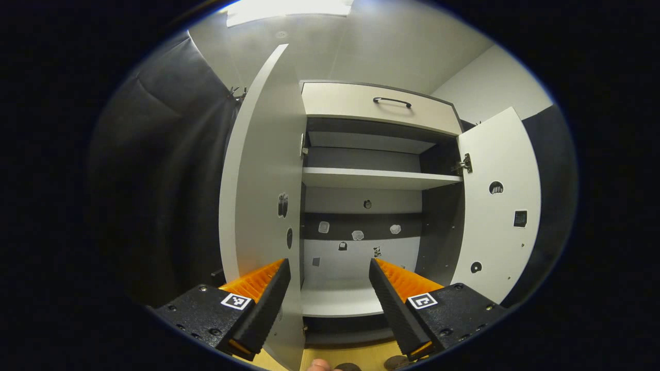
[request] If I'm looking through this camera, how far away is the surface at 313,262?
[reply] 63.6 centimeters
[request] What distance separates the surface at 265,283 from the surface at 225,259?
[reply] 3.7 centimeters
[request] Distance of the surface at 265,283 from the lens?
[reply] 10.0 centimeters
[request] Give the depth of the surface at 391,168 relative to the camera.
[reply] 67.9 centimeters
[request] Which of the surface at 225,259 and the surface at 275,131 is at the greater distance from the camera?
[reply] The surface at 275,131
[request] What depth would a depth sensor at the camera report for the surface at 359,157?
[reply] 68.6 centimeters
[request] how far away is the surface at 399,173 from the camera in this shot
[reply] 38.9 centimeters
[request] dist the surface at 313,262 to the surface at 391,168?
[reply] 56.7 centimeters
